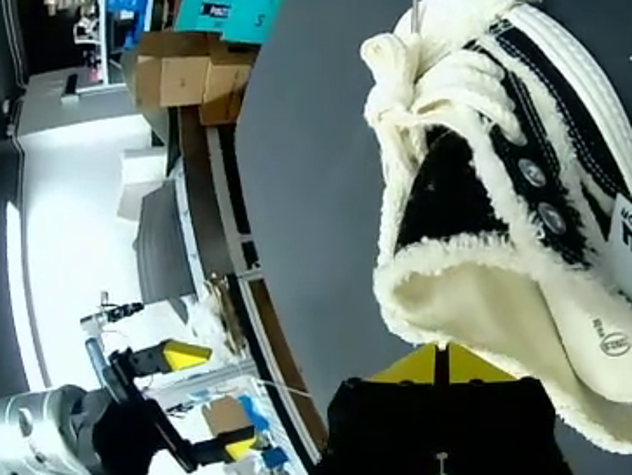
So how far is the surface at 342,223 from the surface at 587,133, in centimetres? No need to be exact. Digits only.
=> 28
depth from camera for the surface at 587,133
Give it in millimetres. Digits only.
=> 108
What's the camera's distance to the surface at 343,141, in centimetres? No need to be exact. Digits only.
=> 35
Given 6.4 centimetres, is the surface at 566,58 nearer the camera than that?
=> no
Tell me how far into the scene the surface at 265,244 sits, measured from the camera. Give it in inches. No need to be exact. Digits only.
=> 26
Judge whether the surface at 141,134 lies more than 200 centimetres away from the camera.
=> yes
